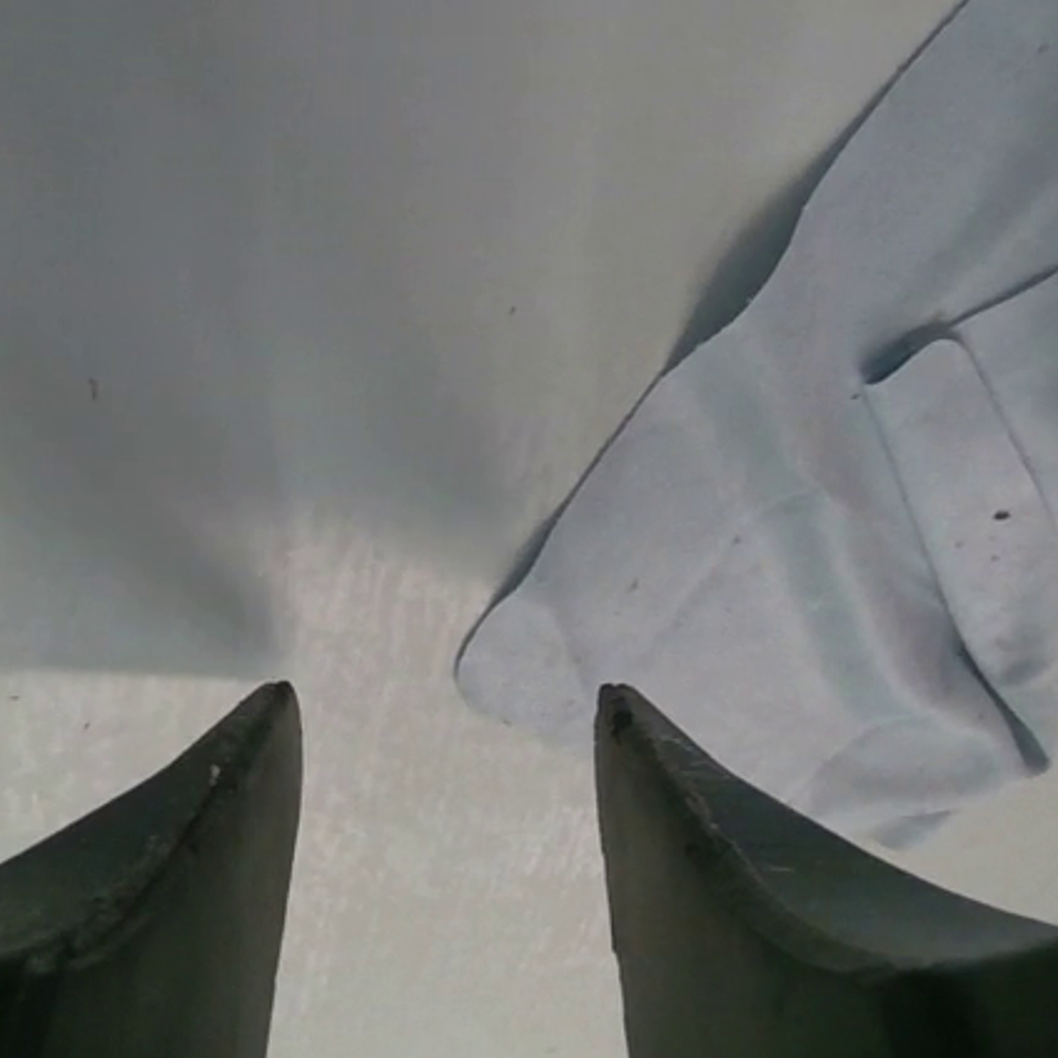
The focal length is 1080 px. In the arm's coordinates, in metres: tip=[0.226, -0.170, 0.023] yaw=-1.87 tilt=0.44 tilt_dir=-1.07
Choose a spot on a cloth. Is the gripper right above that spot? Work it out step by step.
Cloth: at (792, 570)
Spot straight below the gripper: (414, 645)
Error right in the picture ~ 0.065 m
Error up in the picture ~ 0.001 m
Picture right, in the arm's axes = (cos(yaw), sin(yaw)) = (cos(-1.87), sin(-1.87)) = (-0.295, -0.956)
Picture up, in the arm's axes = (-sin(yaw), cos(yaw)) = (0.956, -0.295)
Move = error right * picture right + error up * picture up = 0.065 * (-0.295, -0.956) + 0.001 * (0.956, -0.295) = (-0.018, -0.062) m
New position = tip + move = (0.226, -0.170) + (-0.018, -0.062) = (0.208, -0.232) m
Length of the move = sqrt((-0.018)**2 + (-0.062)**2) = 0.065 m
Lined up (within 0.02 m)? 0.065 >= 0.02, so no
